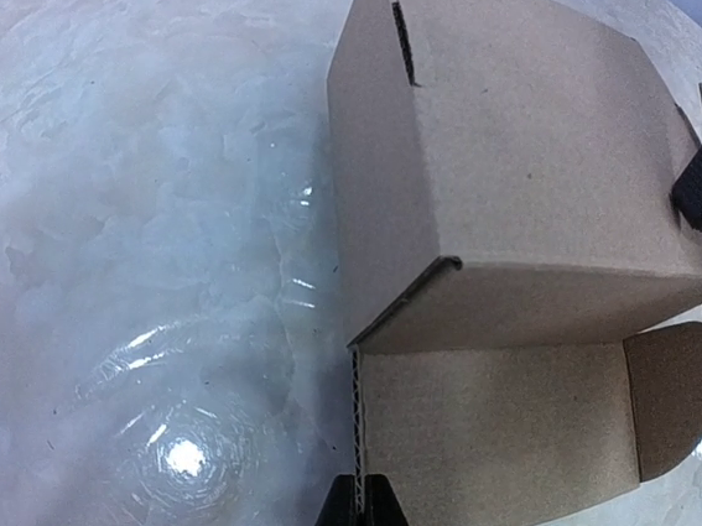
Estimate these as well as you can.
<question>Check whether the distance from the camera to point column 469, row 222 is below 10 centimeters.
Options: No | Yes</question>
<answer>Yes</answer>
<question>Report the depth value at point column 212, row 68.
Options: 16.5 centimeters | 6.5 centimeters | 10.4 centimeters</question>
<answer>16.5 centimeters</answer>
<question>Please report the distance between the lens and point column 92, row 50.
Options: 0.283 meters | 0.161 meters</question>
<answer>0.161 meters</answer>
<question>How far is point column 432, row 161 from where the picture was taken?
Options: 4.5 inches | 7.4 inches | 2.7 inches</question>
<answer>2.7 inches</answer>
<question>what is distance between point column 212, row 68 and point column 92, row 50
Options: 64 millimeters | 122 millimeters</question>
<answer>64 millimeters</answer>
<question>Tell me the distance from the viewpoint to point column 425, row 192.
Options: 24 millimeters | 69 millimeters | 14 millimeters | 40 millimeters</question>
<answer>69 millimeters</answer>
